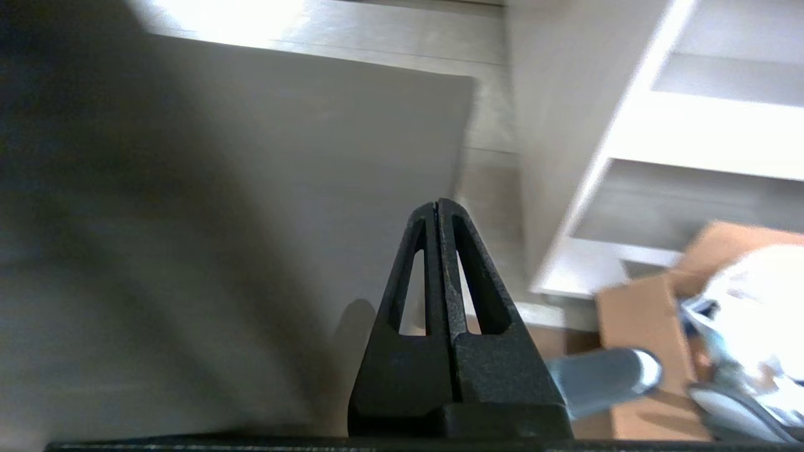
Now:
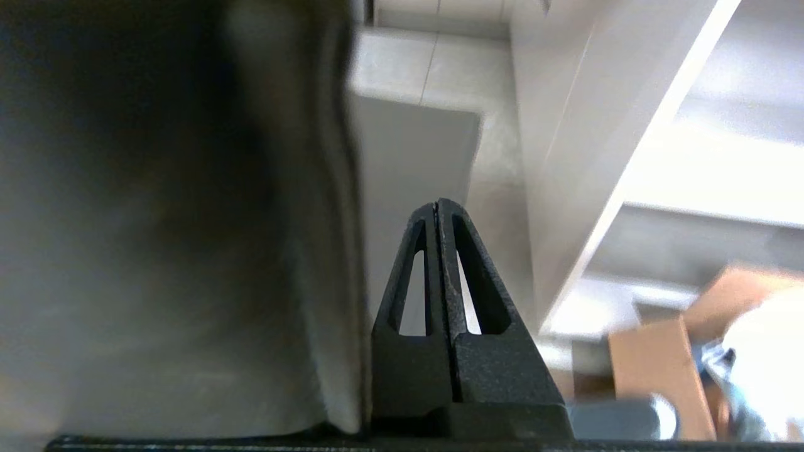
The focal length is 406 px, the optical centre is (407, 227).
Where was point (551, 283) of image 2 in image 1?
[542, 244]
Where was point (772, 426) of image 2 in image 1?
[748, 369]
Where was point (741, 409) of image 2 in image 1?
[721, 354]
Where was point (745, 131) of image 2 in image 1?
[733, 88]
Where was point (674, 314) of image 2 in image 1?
[660, 270]
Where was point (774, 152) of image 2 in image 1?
[761, 108]
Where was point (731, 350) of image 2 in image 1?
[714, 302]
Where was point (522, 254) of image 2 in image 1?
[515, 219]
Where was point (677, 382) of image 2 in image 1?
[661, 333]
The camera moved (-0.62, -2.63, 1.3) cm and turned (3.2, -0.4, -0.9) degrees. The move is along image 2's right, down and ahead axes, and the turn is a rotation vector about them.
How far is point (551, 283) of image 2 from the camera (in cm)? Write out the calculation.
Match in image 1: (542, 244)
Lens distortion: small
Without the rotation = (542, 244) rotated by (-3.2, 0.4, 0.9) degrees = (545, 269)
Disparity in y = 269 - 283 = -14 px
Pixels from centre = 269 - 227 = 42 px
Depth = (focal length * move down - pixels from centre * move ahead) / disparity = (406 * (-2.63) - 42 * 1.3) / (-14) = (-1067.78 - 54.6) / (-14) = -1122.38 / (-14) = 80.2 cm
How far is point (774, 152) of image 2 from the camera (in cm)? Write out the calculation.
Match in image 1: (761, 108)
Lens distortion: small
Without the rotation = (761, 108) rotated by (-3.2, 0.4, 0.9) degrees = (763, 137)
Disparity in y = 137 - 152 = -15 px
Pixels from centre = 137 - 227 = -90 px
Depth = (focal length * move down - pixels from centre * move ahead) / disparity = (406 * (-2.63) - (-90) * 1.3) / (-15) = (-1067.78 - (-117)) / (-15) = -950.78 / (-15) = 63.4 cm
